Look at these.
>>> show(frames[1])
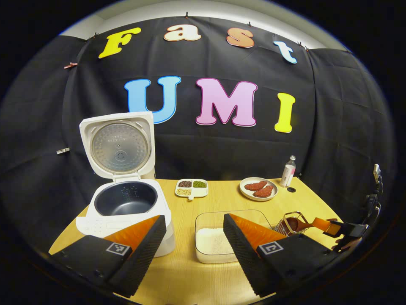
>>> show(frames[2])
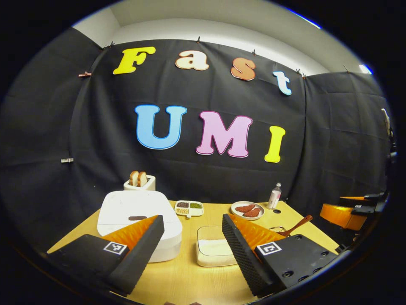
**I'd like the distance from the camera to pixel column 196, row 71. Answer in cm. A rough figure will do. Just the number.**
78

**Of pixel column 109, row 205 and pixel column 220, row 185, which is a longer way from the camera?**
pixel column 220, row 185

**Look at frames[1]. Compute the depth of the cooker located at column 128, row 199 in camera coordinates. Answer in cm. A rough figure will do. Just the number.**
43

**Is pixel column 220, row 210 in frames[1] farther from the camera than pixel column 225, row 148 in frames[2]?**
nope

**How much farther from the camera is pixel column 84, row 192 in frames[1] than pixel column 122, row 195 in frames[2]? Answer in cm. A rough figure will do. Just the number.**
23

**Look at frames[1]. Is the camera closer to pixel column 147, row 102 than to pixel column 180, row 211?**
nope

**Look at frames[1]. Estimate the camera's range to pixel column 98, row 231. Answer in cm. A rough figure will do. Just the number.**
16

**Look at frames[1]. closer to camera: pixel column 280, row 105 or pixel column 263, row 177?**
pixel column 280, row 105

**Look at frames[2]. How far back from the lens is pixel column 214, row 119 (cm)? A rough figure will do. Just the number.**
84

